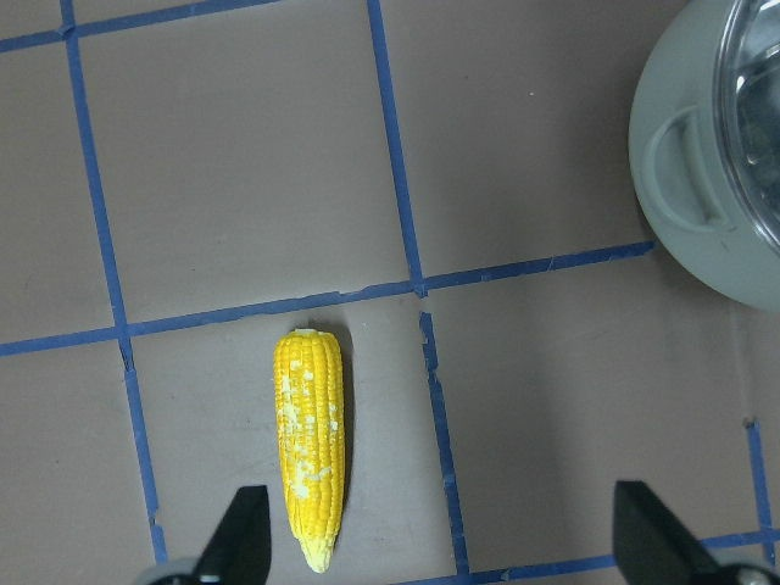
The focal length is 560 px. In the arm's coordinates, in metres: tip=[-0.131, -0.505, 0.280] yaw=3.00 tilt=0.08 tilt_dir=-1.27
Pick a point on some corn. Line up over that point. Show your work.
Corn: pixel (307, 356)
Where the gripper would land: (421, 354)
Offset right in the picture ≈ -0.081 m
Offset up in the picture ≈ 0.006 m
Picture right, in the arm's axes = (cos(yaw), sin(yaw)) = (cos(3.00), sin(3.00)) = (-0.990, 0.141)
Picture up, in the arm's axes = (-sin(yaw), cos(yaw)) = (-0.141, -0.990)
Move = offset right × picture right + offset up × picture up = -0.081 × (-0.990, 0.141) + 0.006 × (-0.141, -0.990) = (0.079, -0.017) m
Goal = tip + move = (-0.131, -0.505) + (0.079, -0.017) = (-0.052, -0.522) m
Length of the move = √(0.079² + (-0.017)²) = 0.081 m
Already lined up (within 0.02 m)? 0.081 ≥ 0.02, so no
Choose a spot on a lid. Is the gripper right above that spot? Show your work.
Lid: pixel (740, 54)
Where the gripper would land: (421, 354)
Offset right in the picture ≈ 0.170 m
Offset up in the picture ≈ 0.181 m
Picture right, in the arm's axes = (cos(yaw), sin(yaw)) = (cos(3.00), sin(3.00)) = (-0.990, 0.141)
Picture up, in the arm's axes = (-sin(yaw), cos(yaw)) = (-0.141, -0.990)
Move = offset right × picture right + offset up × picture up = 0.170 × (-0.990, 0.141) + 0.181 × (-0.141, -0.990) = (-0.194, -0.155) m
Goal = tip + move = (-0.131, -0.505) + (-0.194, -0.155) = (-0.325, -0.660) m
Length of the move = √((-0.194)² + (-0.155)²) = 0.248 m
Lined up (within 0.02 m)? 0.248 ≥ 0.02, so no
